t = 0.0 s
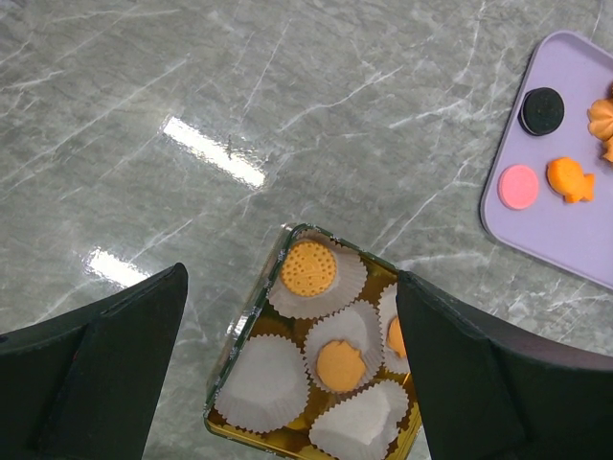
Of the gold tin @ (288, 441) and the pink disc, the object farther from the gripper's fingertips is the pink disc.
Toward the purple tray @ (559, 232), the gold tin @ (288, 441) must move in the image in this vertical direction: up.
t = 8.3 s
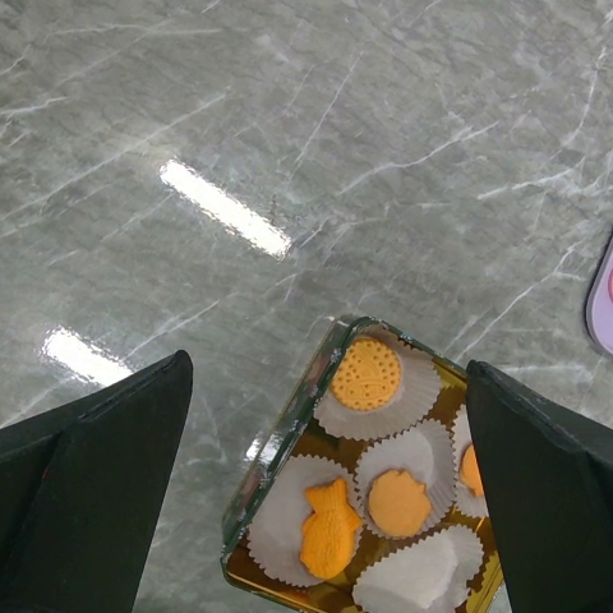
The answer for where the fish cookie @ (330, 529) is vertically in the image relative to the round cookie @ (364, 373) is down.
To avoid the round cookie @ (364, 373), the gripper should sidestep left.
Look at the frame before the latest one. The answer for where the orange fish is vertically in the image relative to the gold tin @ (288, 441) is up.
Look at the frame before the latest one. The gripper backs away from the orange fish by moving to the left.
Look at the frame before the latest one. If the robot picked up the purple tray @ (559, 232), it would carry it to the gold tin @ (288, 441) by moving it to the left in the frame.
